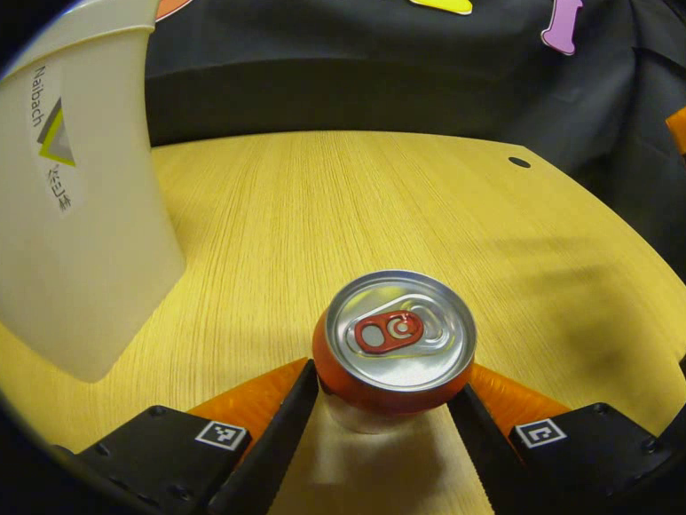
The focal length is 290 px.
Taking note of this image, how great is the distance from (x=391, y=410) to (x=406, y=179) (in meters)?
0.348

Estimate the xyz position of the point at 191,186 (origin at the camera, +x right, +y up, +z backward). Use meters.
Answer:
(-0.215, 0.107, -0.345)

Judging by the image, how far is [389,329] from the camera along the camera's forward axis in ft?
0.304

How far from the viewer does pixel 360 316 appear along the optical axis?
9.6 centimetres

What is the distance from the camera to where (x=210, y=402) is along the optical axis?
0.314ft

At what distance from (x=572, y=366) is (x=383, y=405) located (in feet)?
0.624

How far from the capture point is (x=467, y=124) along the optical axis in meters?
0.504

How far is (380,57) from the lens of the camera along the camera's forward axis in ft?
1.225

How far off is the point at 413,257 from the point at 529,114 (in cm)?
57.8

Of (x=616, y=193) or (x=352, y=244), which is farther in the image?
(x=616, y=193)

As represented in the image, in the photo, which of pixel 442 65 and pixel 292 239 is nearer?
pixel 292 239

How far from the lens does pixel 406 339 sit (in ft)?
0.297

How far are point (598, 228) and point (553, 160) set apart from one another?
394 mm

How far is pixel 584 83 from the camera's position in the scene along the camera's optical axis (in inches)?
15.36

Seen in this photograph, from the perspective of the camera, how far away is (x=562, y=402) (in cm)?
13.6

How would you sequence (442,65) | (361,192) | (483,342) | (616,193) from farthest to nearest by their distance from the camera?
1. (616,193)
2. (442,65)
3. (361,192)
4. (483,342)

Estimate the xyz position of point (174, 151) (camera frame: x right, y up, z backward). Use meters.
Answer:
(-0.327, 0.219, -0.434)

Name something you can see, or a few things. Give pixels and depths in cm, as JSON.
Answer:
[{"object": "table", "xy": [350, 200], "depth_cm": 32.6}, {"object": "pop can", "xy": [394, 340], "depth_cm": 9.0}]
